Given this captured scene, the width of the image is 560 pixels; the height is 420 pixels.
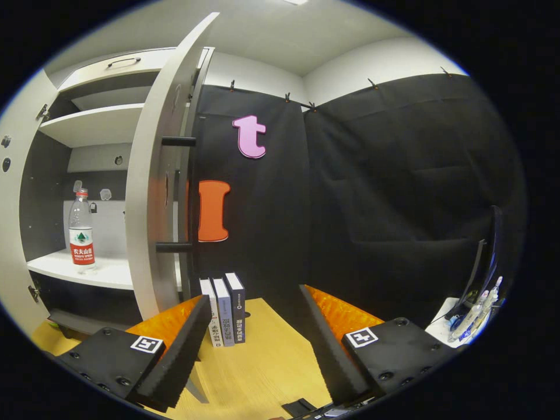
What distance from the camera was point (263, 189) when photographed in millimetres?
939

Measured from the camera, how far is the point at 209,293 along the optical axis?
458 mm

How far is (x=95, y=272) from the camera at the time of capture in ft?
0.831

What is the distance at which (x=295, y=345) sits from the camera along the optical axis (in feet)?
1.681

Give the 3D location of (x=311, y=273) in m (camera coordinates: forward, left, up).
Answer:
(1.030, -0.195, -0.420)

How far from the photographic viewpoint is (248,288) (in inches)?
34.15

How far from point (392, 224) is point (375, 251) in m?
0.165

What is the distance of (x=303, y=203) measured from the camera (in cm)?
104.7

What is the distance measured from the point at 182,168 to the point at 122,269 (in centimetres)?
35.3

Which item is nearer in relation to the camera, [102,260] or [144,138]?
[144,138]

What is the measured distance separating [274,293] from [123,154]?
1.038 m

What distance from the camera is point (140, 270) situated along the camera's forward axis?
3.66 inches

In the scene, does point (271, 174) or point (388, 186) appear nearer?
point (388, 186)

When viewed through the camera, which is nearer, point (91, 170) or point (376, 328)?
point (376, 328)

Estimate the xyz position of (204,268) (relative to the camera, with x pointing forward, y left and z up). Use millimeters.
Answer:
(768, 340, -306)

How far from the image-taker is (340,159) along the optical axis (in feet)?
3.246

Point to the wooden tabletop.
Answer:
[269,361]

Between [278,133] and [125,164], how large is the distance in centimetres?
83.2

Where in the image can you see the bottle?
[81,233]
